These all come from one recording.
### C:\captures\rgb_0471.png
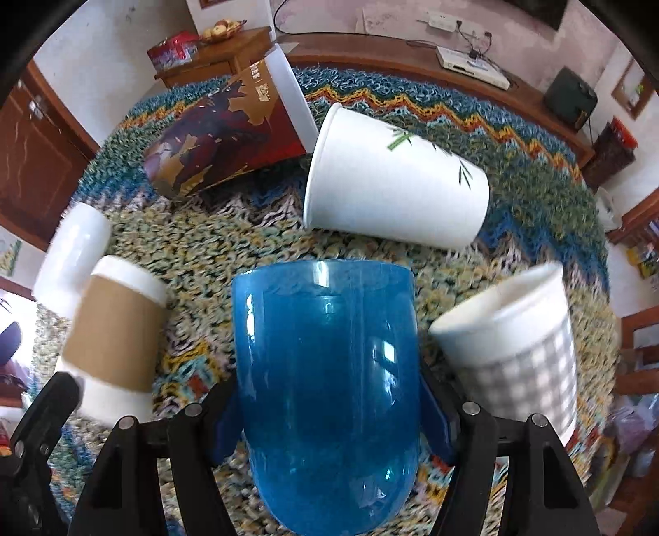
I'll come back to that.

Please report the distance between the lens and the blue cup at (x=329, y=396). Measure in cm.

7.5 cm

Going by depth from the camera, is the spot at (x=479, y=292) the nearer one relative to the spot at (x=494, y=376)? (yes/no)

no

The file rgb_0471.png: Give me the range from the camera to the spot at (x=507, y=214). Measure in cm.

15.5 cm

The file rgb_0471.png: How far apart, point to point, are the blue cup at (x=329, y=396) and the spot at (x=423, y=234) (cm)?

9.0 cm

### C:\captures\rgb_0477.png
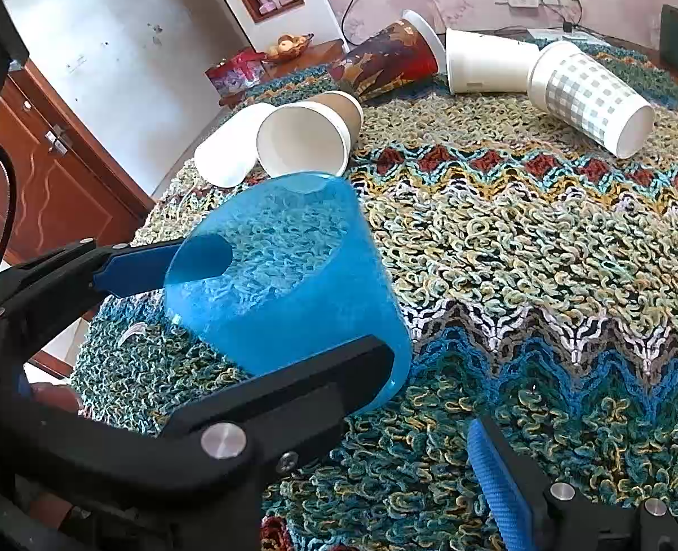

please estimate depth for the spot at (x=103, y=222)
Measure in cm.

186.9 cm

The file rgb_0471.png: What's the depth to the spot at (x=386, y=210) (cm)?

11.0 cm

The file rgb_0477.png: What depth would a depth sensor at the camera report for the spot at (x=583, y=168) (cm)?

19.0 cm

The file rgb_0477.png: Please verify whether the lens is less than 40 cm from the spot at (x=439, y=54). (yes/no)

yes

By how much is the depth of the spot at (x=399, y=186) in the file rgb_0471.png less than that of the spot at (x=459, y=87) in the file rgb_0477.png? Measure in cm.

17.8 cm

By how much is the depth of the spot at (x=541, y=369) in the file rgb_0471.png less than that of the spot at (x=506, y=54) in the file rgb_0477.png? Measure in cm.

17.1 cm

